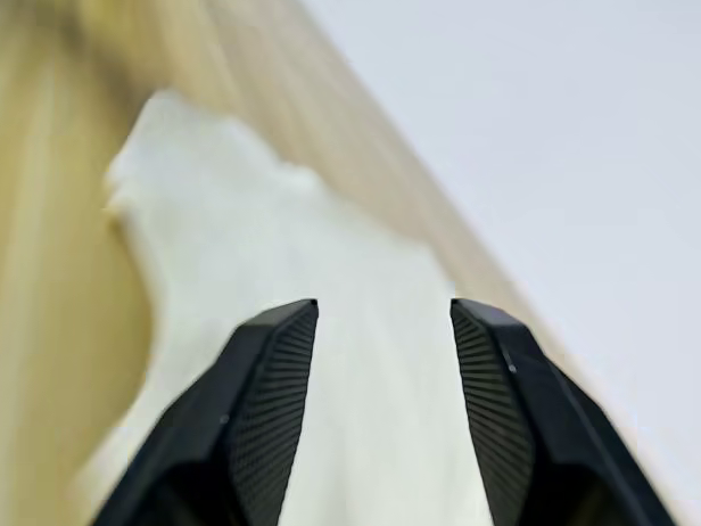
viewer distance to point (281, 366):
0.071 metres
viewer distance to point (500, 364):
0.063 metres
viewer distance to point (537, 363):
0.063 metres
